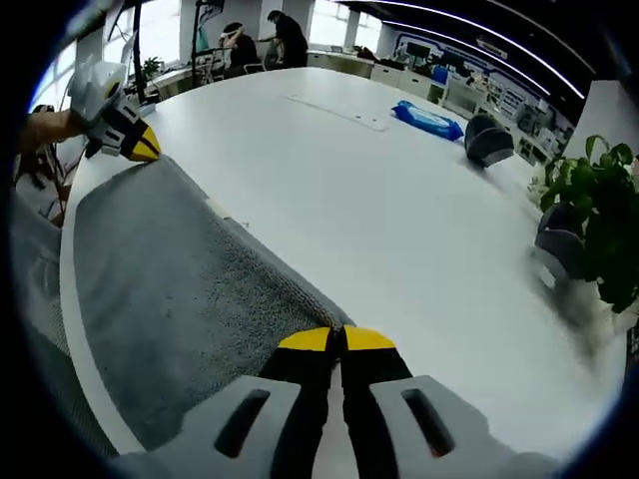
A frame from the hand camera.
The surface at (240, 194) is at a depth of 199 mm.
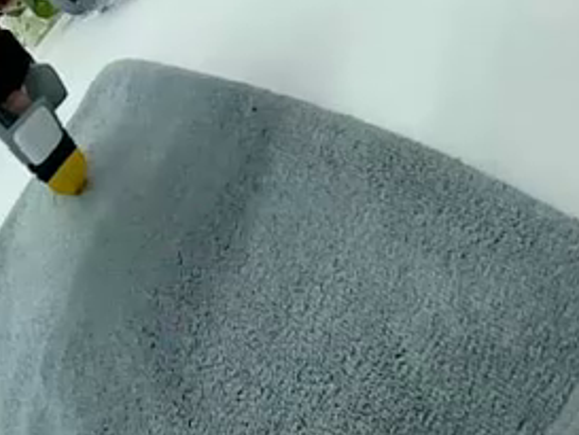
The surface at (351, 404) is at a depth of 115 mm.
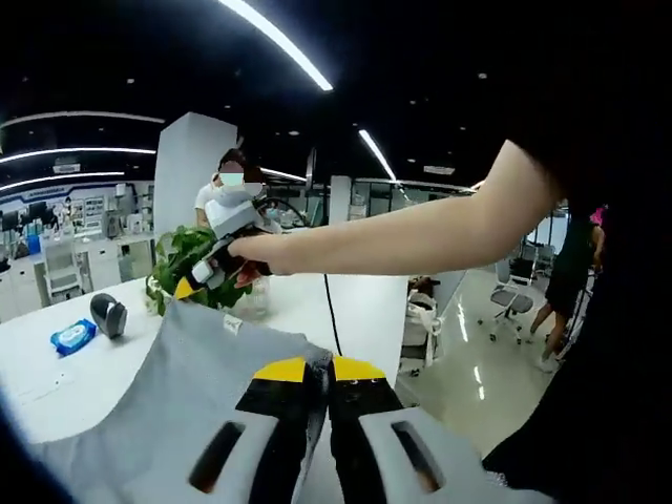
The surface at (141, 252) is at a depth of 3104 mm.
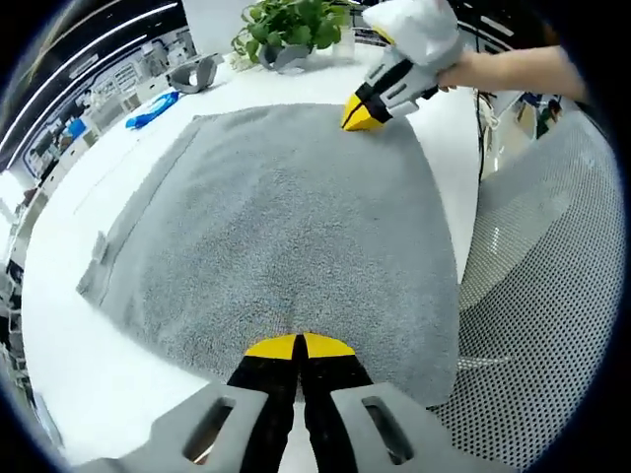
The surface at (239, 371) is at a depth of 69 mm.
